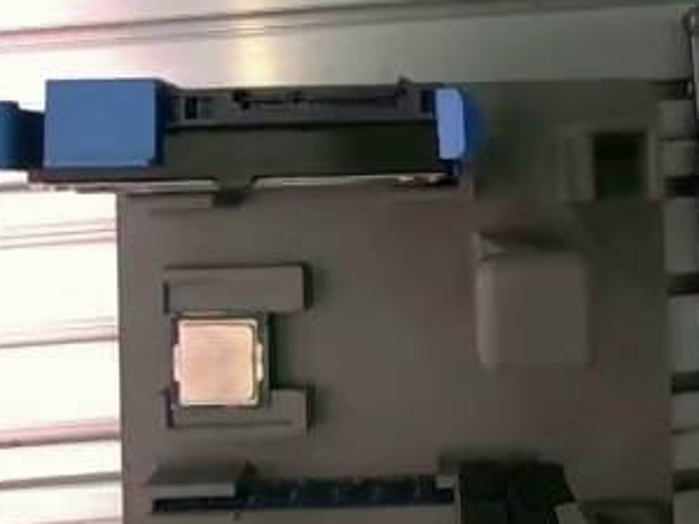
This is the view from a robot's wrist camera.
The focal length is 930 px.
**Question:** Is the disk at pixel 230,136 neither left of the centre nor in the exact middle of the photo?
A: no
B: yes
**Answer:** A

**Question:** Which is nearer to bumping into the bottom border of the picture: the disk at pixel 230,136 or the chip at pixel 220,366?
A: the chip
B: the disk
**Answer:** A

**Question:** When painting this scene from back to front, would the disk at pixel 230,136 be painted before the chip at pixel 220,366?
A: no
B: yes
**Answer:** A

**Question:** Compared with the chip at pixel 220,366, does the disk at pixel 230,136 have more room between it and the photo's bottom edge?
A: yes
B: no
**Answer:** A

